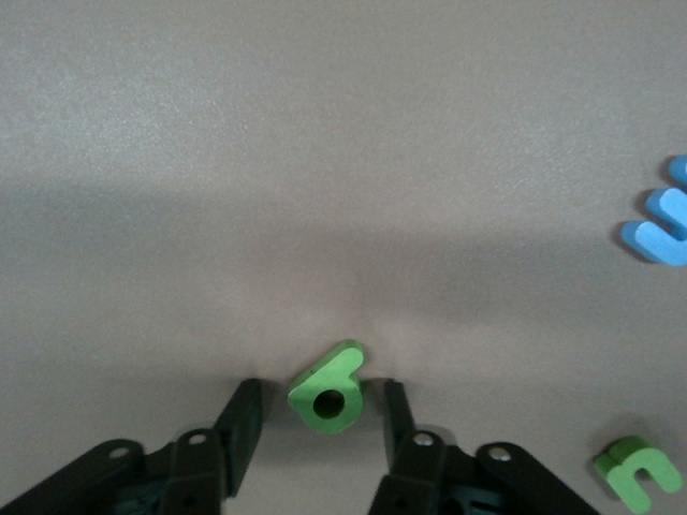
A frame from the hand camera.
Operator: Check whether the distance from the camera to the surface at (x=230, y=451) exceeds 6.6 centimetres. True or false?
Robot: True
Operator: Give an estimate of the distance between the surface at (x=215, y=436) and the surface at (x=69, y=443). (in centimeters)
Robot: Approximately 8.0 centimetres
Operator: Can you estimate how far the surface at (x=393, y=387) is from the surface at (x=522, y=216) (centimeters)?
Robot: Approximately 7.8 centimetres
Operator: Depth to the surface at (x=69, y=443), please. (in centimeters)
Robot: Approximately 15.6 centimetres
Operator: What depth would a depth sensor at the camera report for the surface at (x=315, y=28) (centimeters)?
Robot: Approximately 13.6 centimetres
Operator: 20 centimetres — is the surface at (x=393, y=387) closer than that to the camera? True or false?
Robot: True
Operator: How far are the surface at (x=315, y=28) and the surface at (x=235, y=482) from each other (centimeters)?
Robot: Approximately 14.7 centimetres
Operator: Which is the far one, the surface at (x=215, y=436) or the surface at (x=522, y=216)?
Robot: The surface at (x=522, y=216)
